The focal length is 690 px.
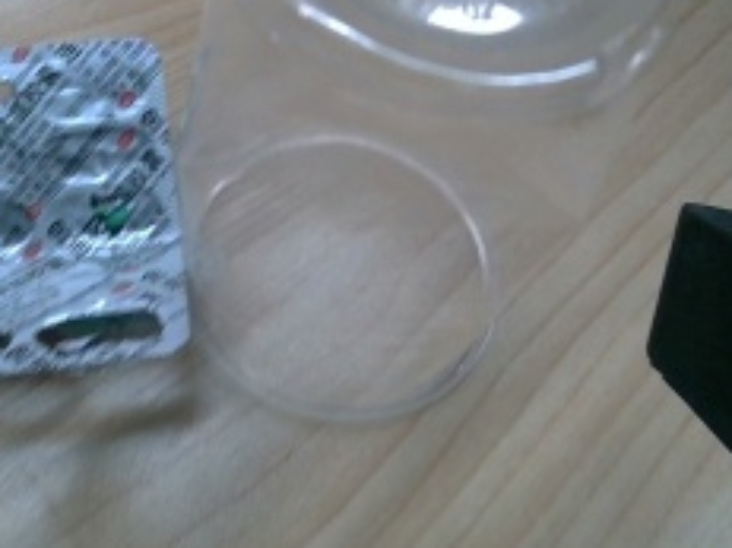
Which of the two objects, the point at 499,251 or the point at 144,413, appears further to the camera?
the point at 499,251

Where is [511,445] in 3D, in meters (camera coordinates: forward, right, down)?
(0.146, 0.029, 0.034)

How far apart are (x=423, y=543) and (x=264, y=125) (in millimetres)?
100

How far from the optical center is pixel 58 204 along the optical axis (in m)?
0.122

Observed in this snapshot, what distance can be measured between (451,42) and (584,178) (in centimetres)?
5.0

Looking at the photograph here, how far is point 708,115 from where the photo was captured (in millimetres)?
191

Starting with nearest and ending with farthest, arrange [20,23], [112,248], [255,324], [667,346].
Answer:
[667,346], [112,248], [255,324], [20,23]

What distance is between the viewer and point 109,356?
125 millimetres

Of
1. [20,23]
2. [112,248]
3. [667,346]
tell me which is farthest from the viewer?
[20,23]

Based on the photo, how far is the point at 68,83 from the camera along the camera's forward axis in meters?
0.119

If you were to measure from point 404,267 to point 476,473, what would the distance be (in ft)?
0.150

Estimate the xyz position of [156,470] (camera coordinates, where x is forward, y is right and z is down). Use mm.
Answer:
(131, -41, 38)

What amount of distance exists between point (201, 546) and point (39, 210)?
0.228ft

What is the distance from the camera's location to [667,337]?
0.313ft

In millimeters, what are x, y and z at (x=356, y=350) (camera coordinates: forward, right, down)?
(148, -3, 16)

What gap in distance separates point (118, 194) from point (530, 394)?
3.68 inches

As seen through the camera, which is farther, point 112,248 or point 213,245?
point 213,245

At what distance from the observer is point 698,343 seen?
9.0 centimetres

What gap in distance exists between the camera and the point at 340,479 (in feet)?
0.449

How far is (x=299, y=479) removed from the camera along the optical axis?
13.5 cm

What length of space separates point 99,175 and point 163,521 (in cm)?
6.6

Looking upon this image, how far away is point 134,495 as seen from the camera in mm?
129

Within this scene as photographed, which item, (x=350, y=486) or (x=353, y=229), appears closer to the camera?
(x=350, y=486)
